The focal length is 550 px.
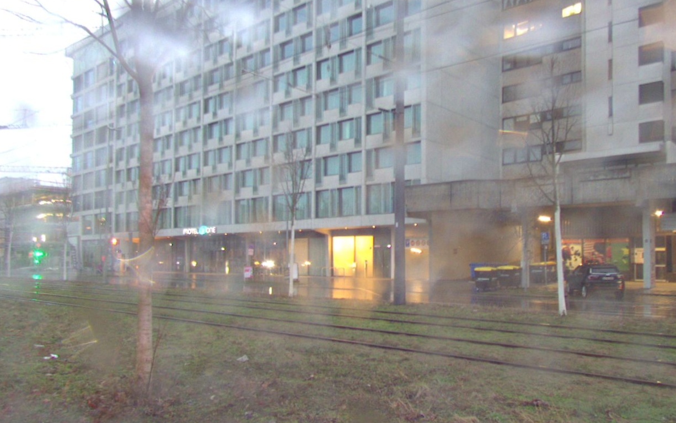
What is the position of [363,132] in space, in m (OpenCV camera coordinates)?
(2.11, -6.19, 45.18)

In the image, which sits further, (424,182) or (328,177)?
(328,177)

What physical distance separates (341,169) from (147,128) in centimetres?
3290

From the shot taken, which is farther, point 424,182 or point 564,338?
point 424,182

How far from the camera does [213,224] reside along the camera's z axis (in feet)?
193

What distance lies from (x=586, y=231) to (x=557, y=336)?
105 ft

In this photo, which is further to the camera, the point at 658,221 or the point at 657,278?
the point at 658,221

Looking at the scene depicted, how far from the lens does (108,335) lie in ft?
33.5

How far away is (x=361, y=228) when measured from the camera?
45.5m

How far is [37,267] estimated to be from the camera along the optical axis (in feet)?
246

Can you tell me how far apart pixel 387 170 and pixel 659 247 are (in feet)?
66.1

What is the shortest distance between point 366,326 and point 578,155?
3218cm

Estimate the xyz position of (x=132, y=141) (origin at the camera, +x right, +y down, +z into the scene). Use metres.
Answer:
(-26.23, -8.63, 71.34)

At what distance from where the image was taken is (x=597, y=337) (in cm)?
963

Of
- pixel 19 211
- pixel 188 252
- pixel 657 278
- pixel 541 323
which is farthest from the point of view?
pixel 188 252

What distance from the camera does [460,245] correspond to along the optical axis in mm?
43475

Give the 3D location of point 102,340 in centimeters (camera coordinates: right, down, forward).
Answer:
(-405, 217, 943)

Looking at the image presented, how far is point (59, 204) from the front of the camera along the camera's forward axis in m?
34.1

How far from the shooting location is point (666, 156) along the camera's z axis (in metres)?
35.7

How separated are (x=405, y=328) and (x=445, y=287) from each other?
2633 centimetres

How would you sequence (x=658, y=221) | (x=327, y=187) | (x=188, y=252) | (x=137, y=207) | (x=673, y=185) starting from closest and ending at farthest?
(x=673, y=185)
(x=658, y=221)
(x=327, y=187)
(x=188, y=252)
(x=137, y=207)

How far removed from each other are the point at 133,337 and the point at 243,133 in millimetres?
47660

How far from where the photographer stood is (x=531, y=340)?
30.0 feet
